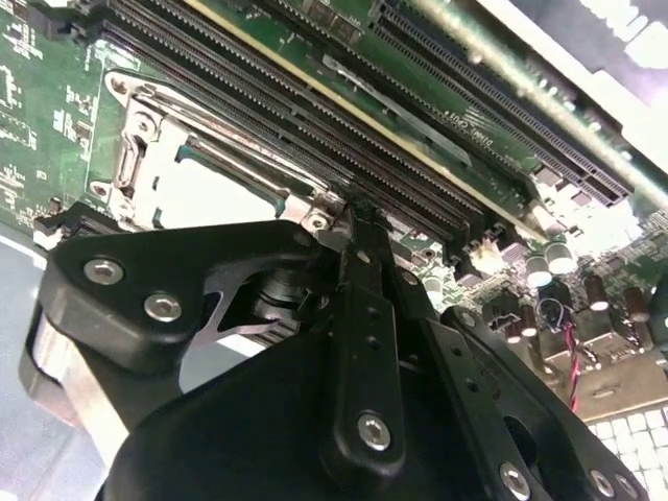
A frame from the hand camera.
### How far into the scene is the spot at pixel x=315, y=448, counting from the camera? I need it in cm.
6.3 centimetres

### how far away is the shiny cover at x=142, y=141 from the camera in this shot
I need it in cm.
14.9 centimetres

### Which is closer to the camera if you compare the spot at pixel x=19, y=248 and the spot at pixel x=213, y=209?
The spot at pixel x=213, y=209

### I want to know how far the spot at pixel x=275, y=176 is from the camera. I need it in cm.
14.9 centimetres

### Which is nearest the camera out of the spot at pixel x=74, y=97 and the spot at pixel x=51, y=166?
The spot at pixel x=74, y=97

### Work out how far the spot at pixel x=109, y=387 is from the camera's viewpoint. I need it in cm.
6.4 centimetres

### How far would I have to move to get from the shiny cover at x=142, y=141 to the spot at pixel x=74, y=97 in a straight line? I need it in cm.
2.7 centimetres

